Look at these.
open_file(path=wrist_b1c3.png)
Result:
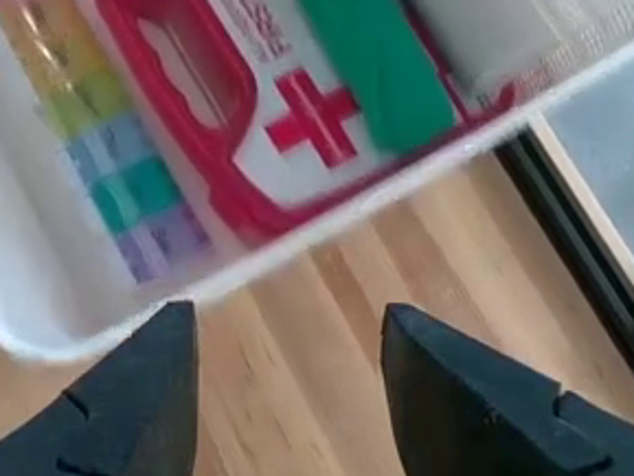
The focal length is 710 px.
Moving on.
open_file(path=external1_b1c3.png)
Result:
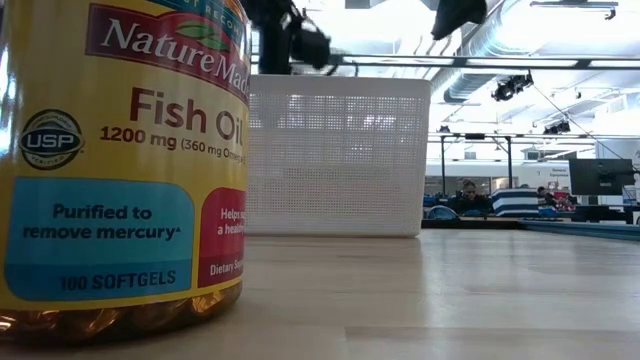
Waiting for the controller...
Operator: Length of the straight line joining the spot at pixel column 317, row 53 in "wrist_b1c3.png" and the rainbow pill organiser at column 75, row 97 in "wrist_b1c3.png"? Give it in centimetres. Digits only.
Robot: 14.9
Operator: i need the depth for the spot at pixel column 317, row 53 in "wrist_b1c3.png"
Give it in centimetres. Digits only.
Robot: 37.9
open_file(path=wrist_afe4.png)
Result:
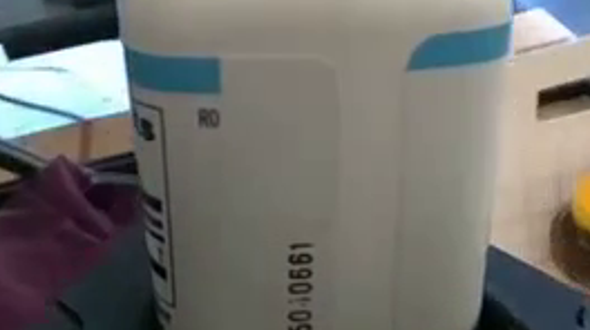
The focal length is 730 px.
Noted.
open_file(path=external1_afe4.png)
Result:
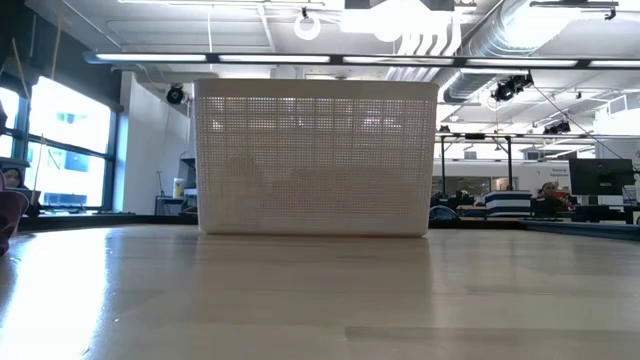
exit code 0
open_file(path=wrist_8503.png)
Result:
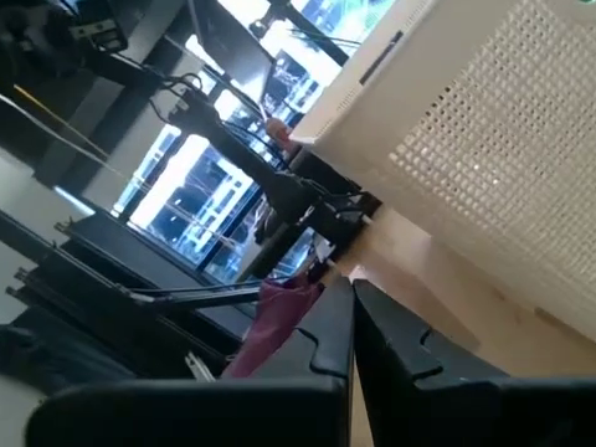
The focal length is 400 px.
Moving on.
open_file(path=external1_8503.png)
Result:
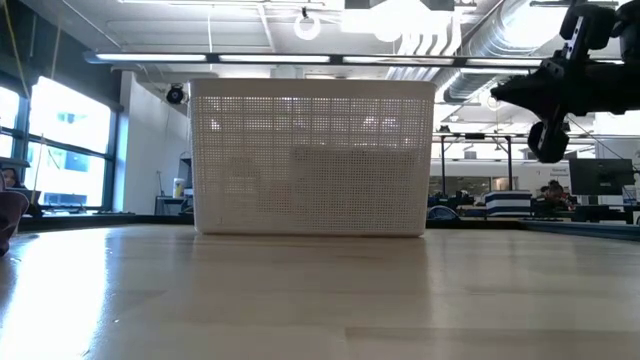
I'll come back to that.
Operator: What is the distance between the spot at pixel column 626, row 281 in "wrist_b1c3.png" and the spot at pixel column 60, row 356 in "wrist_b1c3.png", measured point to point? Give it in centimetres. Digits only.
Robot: 35.3
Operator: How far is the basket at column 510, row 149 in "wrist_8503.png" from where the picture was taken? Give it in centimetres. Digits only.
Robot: 16.4
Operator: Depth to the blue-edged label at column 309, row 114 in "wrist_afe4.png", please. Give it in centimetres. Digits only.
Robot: 6.8
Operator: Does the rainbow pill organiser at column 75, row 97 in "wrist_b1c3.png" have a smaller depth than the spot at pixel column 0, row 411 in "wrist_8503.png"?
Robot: Yes
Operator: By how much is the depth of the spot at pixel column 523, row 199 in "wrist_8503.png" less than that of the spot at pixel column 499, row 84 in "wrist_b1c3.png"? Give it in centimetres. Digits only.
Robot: 19.1
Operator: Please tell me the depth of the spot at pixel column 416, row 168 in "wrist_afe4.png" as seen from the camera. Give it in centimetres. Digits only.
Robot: 7.1
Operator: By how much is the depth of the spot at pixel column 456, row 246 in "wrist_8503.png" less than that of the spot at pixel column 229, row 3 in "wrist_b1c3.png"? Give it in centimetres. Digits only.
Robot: 17.8
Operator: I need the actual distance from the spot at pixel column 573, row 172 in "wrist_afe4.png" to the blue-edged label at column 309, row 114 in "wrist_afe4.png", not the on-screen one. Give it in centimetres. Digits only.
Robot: 46.4
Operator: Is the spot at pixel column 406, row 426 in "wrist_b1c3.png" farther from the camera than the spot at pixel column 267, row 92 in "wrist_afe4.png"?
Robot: Yes
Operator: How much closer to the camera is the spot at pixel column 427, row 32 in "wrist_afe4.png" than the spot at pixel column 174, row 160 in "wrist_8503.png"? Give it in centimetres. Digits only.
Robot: 390.2
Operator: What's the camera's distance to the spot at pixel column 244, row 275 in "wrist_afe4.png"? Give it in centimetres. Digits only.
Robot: 7.3
